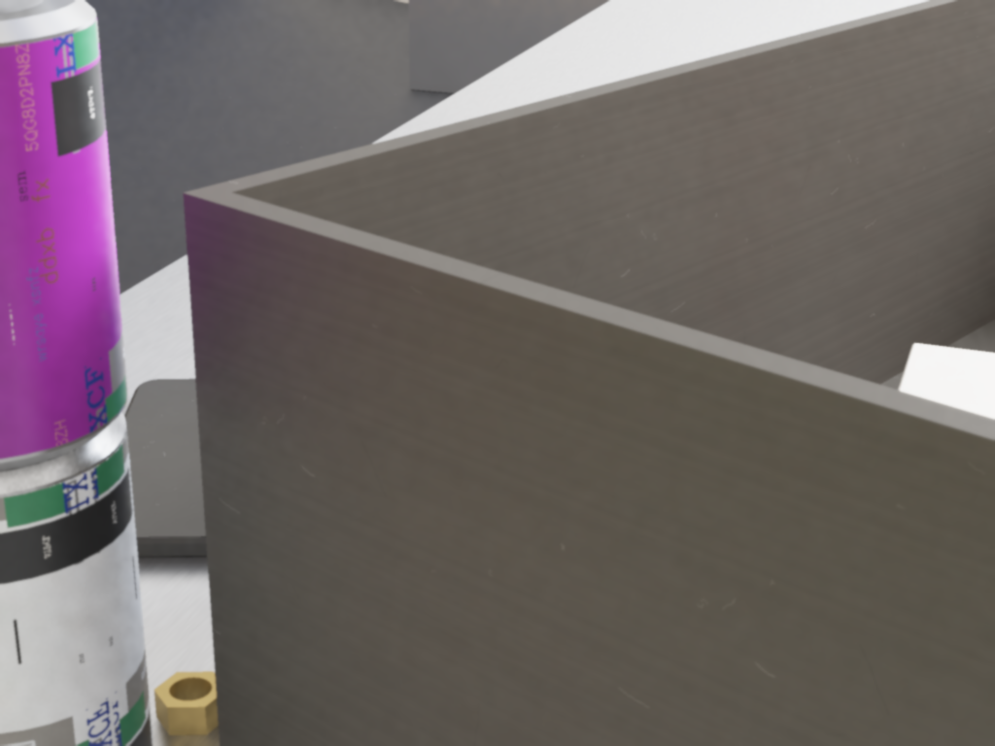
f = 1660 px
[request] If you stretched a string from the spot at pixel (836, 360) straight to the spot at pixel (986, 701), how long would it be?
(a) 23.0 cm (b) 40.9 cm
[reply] b
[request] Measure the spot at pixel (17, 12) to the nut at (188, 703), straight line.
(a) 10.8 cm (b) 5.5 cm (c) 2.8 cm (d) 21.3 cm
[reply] d
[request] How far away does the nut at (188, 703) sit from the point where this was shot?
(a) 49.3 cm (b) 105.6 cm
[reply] a
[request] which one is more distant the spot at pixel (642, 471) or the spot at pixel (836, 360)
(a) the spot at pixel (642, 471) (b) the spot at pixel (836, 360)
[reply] b
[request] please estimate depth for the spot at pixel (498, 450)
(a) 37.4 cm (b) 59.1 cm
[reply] a
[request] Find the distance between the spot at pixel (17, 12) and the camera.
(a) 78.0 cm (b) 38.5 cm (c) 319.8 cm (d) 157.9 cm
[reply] b
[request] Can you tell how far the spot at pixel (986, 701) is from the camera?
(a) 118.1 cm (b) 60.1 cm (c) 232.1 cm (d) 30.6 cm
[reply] d
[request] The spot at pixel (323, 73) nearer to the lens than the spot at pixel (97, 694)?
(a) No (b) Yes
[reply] a
